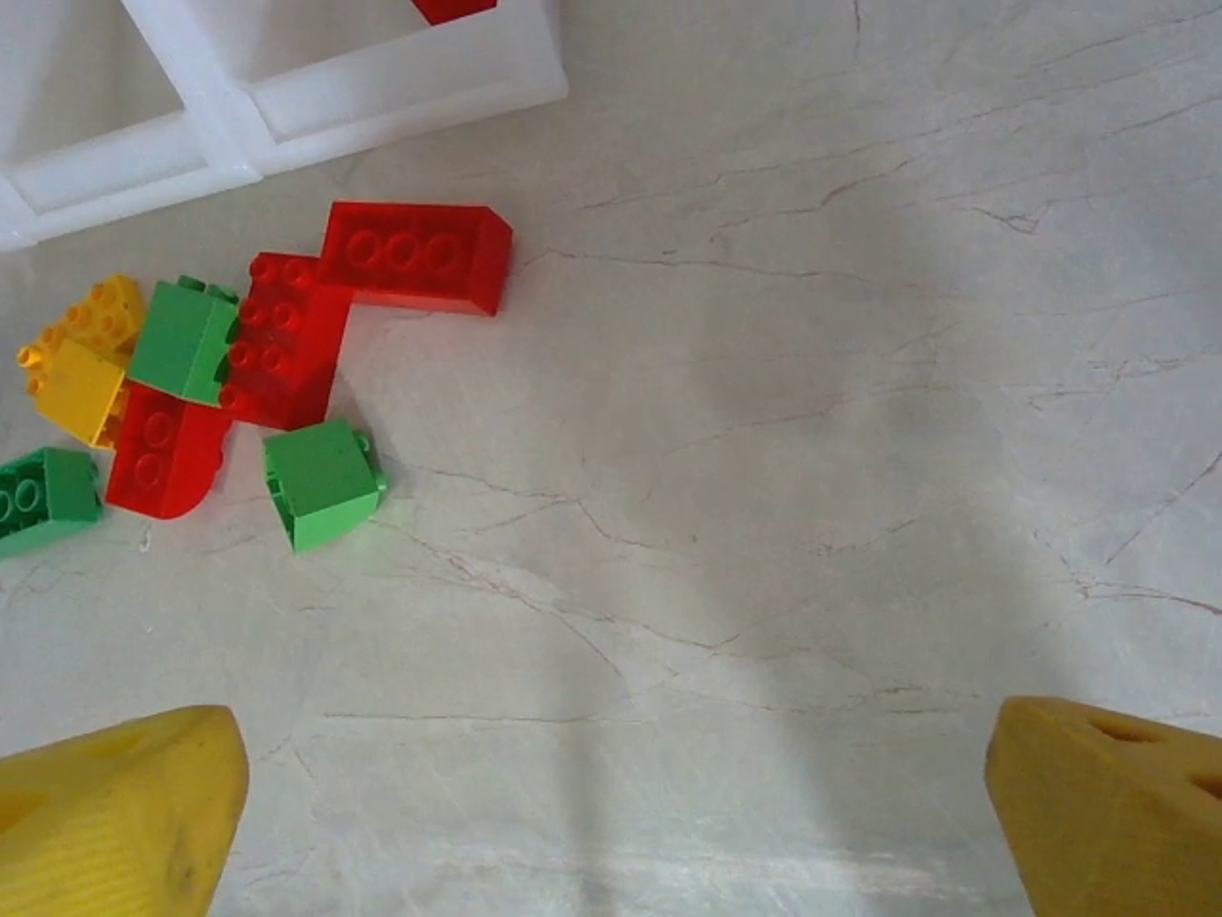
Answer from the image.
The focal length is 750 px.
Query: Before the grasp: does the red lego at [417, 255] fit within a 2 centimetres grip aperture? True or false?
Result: false
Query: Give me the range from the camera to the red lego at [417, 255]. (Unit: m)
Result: roughly 0.251 metres
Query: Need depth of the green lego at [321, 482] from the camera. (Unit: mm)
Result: roughly 249 millimetres
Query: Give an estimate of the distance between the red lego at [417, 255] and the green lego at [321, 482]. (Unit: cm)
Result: roughly 8.2 centimetres
